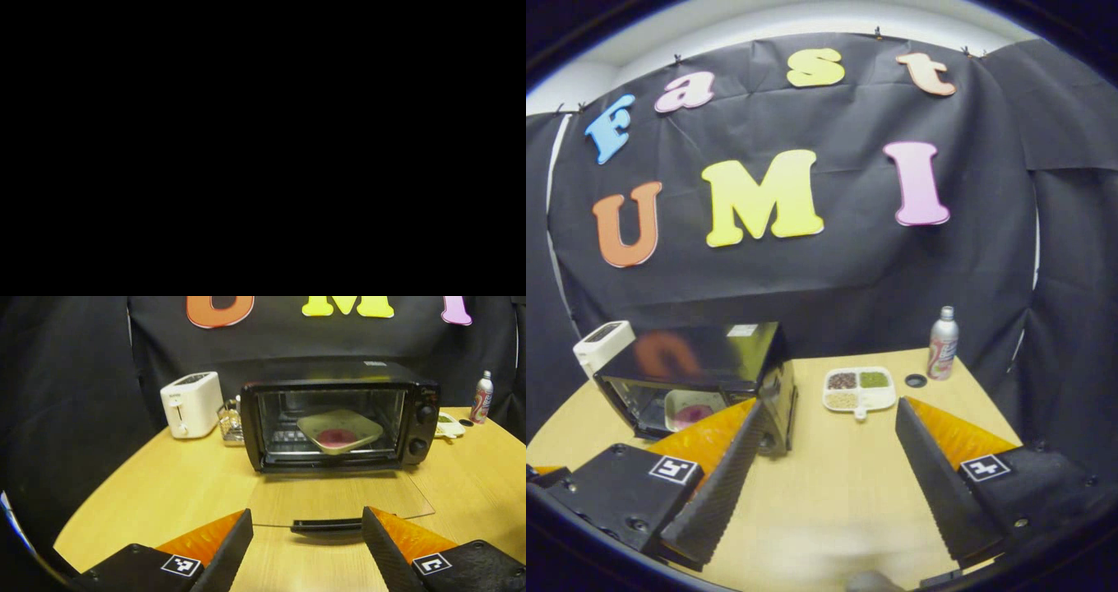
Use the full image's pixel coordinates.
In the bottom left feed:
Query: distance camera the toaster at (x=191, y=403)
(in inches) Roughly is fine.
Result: around 20 inches
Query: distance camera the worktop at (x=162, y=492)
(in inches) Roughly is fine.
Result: around 15 inches
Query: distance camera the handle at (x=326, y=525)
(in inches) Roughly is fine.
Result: around 10 inches
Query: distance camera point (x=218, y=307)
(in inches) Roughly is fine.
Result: around 24 inches
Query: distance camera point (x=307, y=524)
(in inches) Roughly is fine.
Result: around 10 inches
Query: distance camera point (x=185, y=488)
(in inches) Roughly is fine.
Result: around 16 inches
